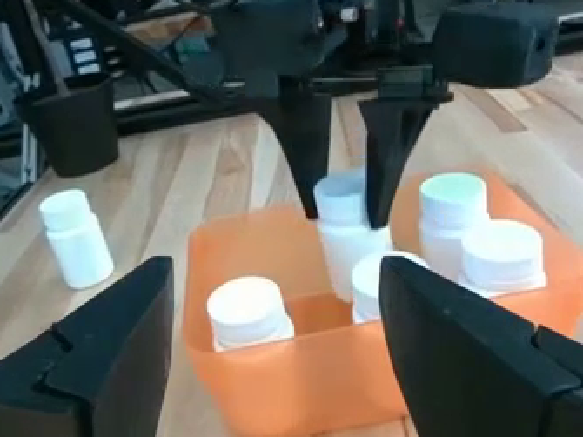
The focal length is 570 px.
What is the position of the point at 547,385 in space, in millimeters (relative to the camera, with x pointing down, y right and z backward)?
(18, 28, -65)

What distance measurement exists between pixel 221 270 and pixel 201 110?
1.454 feet

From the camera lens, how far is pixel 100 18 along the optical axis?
697 millimetres

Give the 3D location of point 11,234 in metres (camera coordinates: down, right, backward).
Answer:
(0.016, -0.282, -0.545)

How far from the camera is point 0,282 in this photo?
0.46m

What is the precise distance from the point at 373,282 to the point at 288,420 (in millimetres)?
77

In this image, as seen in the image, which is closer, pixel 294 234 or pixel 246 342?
pixel 246 342

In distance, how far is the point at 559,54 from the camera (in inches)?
28.24

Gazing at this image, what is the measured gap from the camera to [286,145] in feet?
1.04

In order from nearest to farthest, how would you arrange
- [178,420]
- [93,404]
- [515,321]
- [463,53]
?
[93,404], [515,321], [463,53], [178,420]

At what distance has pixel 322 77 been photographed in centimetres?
29.1

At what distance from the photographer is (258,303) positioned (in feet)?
0.87

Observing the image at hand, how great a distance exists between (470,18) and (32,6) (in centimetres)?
56.3

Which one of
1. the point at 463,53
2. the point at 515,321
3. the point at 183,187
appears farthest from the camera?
the point at 183,187

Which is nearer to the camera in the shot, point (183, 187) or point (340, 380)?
point (340, 380)

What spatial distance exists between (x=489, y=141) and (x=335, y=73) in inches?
11.75

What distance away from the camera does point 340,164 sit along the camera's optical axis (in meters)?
0.55

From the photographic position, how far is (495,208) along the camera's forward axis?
0.33 m

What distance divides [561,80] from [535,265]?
0.45 metres

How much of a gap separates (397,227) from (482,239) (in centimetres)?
9.9

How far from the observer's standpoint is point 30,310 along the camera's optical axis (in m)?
0.42

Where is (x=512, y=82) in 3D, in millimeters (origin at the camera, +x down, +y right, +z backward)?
(-55, 88, -234)
